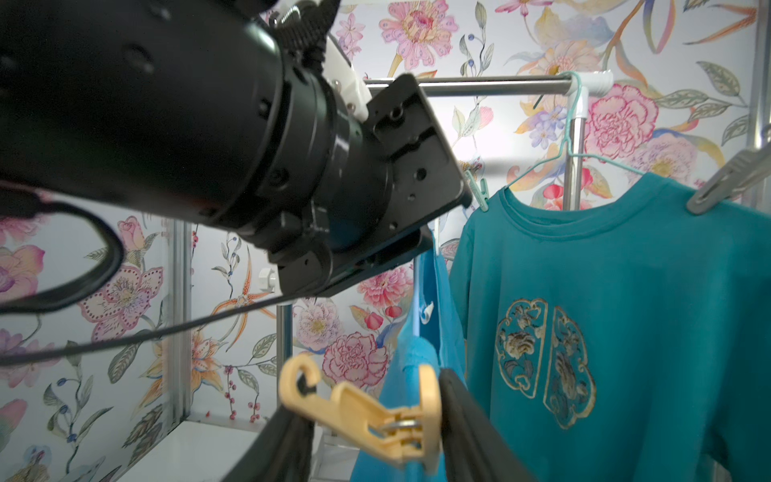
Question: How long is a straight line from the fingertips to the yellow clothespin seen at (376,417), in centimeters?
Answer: The fingertips are 1.0 cm from the yellow clothespin seen at (376,417).

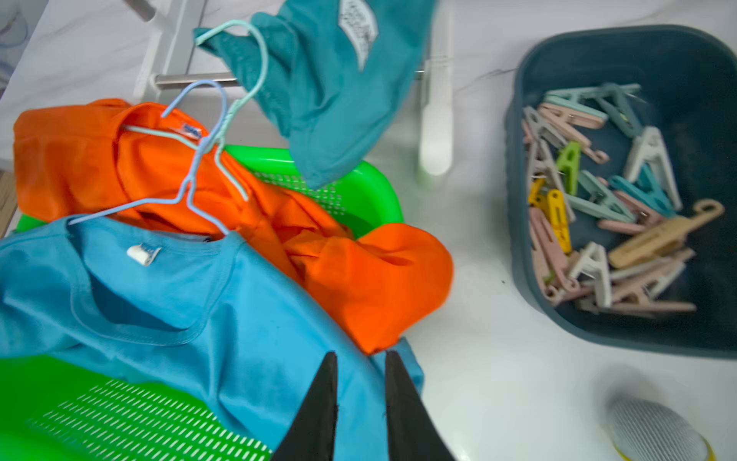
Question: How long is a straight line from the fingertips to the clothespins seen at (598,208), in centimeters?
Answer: The fingertips are 27.3 cm from the clothespins seen at (598,208).

